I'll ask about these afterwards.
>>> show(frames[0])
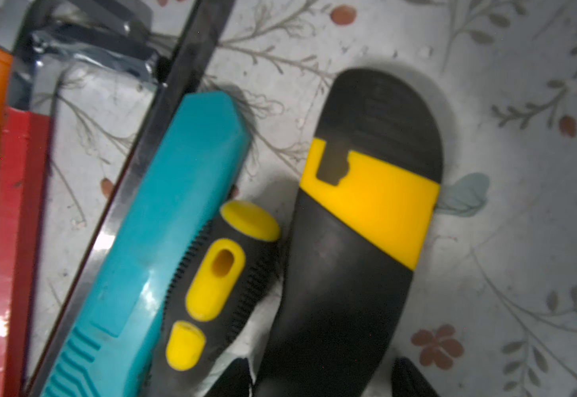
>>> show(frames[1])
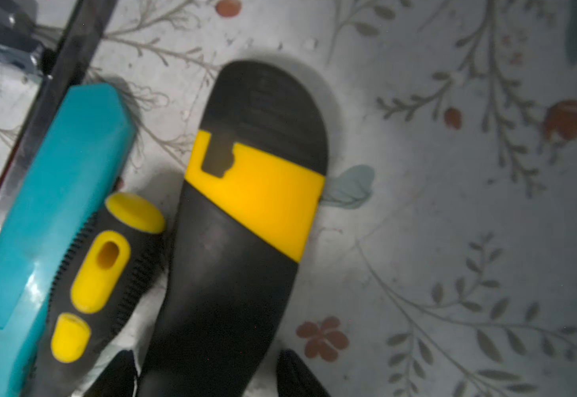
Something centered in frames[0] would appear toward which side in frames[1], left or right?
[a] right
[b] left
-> b
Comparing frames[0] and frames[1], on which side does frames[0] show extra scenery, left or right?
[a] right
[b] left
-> b
